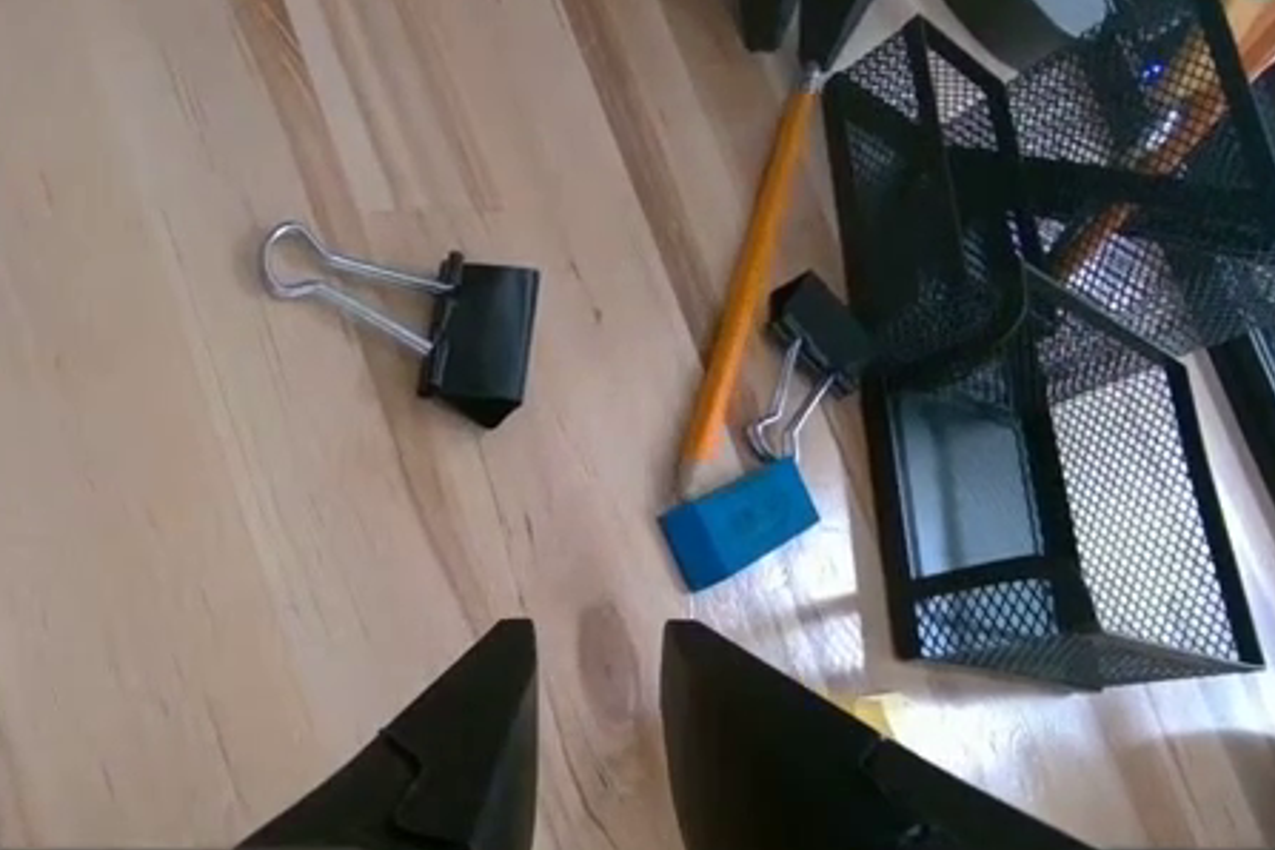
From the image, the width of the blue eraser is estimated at 0.018 m.
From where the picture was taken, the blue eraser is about 0.222 m away.
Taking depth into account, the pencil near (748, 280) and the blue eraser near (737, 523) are 0.077 m apart.
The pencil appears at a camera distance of 0.258 m.
